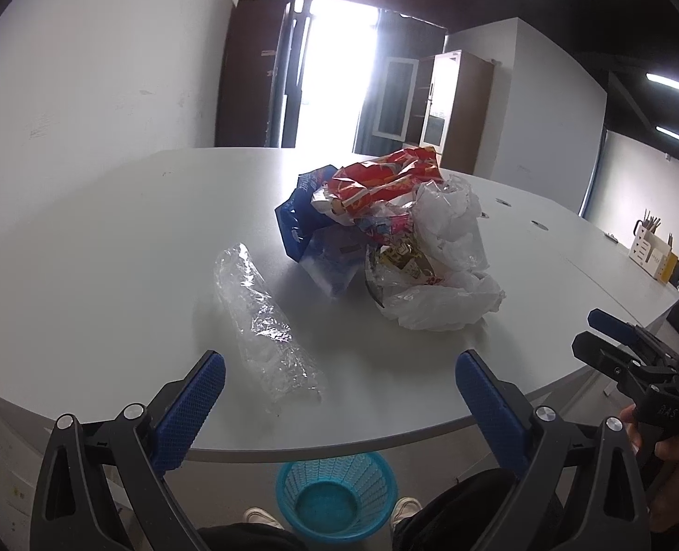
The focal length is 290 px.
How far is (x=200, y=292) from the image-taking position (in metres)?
0.26

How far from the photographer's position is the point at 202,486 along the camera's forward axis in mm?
601

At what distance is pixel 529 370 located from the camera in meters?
0.22

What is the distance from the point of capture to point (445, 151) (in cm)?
227.8

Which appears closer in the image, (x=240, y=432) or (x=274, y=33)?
(x=240, y=432)

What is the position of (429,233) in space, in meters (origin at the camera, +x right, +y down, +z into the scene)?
(0.074, -0.034, 0.224)

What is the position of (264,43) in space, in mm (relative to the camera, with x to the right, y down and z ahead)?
(-595, -1856, 1668)

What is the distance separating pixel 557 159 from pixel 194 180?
3132mm

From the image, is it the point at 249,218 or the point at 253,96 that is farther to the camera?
the point at 253,96

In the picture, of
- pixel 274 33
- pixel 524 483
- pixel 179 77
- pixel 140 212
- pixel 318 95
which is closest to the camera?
pixel 524 483

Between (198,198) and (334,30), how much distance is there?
337.9 centimetres

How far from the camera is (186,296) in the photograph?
0.830 ft

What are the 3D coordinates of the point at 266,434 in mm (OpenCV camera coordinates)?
(-45, 98, 154)

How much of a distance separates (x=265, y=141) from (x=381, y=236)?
233.4 centimetres

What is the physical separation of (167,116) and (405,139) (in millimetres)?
2577

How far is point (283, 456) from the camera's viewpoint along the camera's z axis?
149mm

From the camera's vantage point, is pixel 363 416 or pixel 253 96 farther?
pixel 253 96

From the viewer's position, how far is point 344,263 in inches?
10.11

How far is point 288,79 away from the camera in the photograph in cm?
271.1

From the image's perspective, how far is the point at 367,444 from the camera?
16.1cm

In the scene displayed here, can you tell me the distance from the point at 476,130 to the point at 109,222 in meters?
2.76

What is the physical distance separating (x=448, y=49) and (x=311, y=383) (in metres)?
3.79

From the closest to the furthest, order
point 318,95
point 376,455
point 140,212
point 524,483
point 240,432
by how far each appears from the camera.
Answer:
point 524,483 < point 240,432 < point 140,212 < point 376,455 < point 318,95
